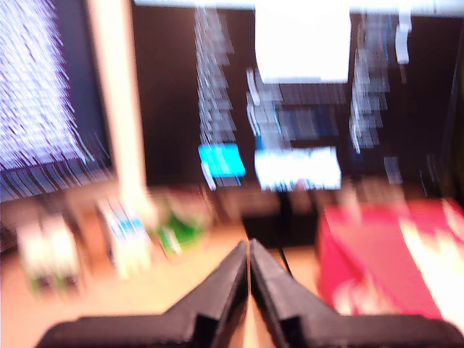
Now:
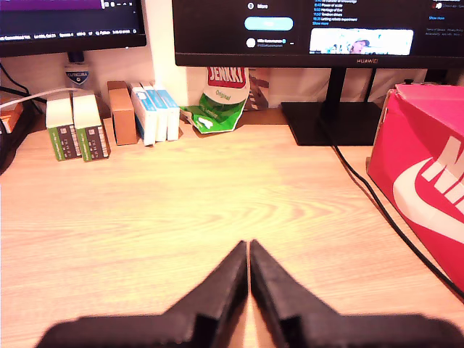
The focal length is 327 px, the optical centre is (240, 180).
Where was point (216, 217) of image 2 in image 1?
out of view
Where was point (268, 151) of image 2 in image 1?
hidden
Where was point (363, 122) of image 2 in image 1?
[312, 237]
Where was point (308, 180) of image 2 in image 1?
hidden
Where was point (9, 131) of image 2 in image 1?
out of view
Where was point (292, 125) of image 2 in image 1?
hidden
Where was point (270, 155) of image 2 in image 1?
hidden
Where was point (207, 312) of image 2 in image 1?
on the gripper
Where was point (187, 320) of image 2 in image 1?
on the gripper
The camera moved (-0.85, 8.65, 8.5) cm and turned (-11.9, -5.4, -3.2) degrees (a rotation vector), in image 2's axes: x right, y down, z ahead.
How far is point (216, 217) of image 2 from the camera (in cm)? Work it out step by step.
Same point in image 1: out of view, so can't triangulate
Depth ≈ 35.3 cm
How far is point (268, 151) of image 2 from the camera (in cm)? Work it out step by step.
Same point in image 1: hidden, so can't triangulate
Depth ≈ 48.8 cm
